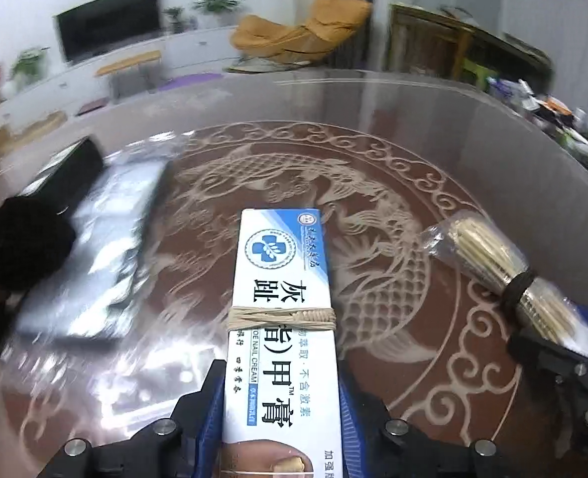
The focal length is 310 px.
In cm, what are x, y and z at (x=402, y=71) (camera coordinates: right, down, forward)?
(87.8, -139.8, 213.5)

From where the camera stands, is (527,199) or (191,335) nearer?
(191,335)

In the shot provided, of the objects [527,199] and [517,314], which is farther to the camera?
[527,199]

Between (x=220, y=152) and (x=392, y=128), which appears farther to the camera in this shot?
(x=392, y=128)

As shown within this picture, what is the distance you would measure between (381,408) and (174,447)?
0.063 m

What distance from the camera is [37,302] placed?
0.417 ft

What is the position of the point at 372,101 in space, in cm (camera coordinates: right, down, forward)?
(10.5, -18.7, 37.5)

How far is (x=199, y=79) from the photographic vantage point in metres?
2.180

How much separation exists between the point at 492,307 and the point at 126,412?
20.4cm

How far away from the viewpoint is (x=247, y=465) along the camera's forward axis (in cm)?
7.5

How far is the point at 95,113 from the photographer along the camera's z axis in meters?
0.377

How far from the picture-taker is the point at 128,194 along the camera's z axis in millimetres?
190

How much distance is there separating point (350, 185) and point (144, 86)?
2.622 metres

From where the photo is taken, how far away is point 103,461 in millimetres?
52

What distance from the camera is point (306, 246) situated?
0.472ft

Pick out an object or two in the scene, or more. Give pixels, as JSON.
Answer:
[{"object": "tan rubber band", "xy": [281, 319]}, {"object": "black fuzzy hair tie", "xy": [16, 250]}]

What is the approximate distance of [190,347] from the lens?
0.425 ft

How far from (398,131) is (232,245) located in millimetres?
238
